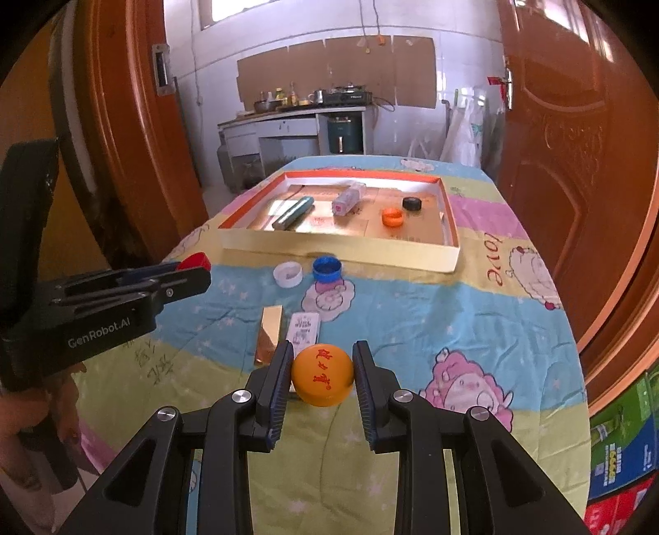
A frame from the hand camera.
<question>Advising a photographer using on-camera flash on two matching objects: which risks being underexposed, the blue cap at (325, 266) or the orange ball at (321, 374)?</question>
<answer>The blue cap.</answer>
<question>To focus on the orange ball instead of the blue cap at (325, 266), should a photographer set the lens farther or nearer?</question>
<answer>Nearer.</answer>
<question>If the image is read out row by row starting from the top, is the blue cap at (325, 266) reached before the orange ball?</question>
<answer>Yes.</answer>
